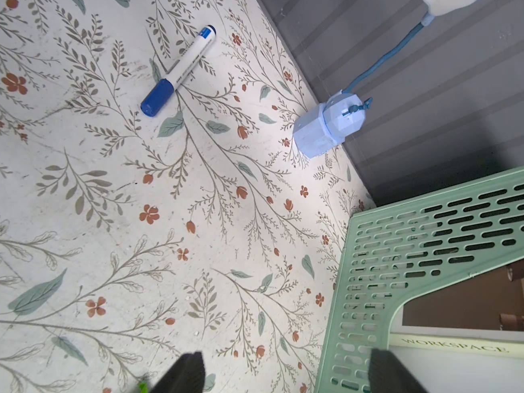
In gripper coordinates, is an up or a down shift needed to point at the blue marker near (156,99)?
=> up
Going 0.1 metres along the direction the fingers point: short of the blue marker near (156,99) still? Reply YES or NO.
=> YES
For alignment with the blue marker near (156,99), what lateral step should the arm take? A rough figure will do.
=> 12 centimetres to the left
